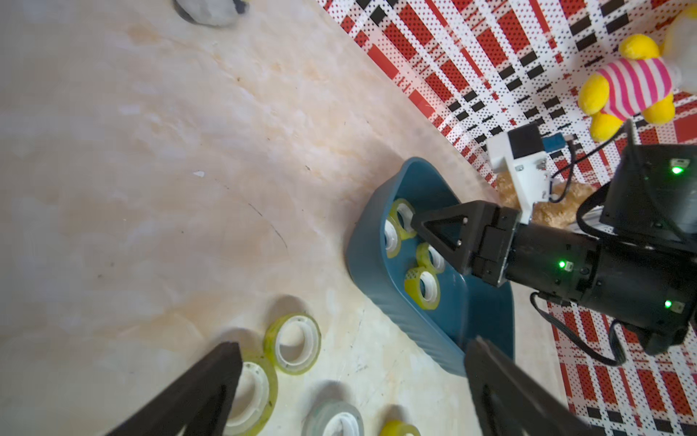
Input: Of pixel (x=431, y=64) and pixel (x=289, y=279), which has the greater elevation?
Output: Pixel (x=431, y=64) is higher.
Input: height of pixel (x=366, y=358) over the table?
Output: Its height is 0 mm.
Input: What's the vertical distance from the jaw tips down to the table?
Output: The tips are 115 mm up.
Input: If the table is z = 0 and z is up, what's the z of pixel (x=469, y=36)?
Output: Its height is 116 mm.
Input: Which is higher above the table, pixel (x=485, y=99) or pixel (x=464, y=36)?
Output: Pixel (x=464, y=36) is higher.
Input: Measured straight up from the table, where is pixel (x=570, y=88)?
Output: It's 199 mm up.
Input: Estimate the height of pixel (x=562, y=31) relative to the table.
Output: It's 216 mm up.
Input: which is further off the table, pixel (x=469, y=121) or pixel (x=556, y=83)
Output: It's pixel (x=556, y=83).
